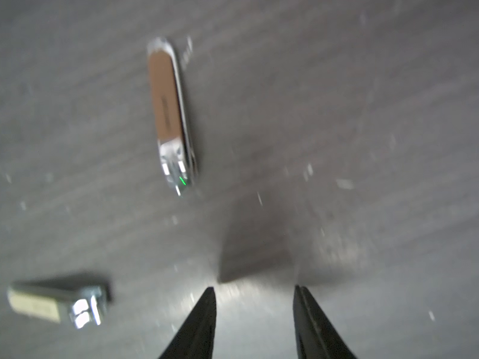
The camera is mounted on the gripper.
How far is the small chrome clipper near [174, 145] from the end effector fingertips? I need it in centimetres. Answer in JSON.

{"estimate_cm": 8}

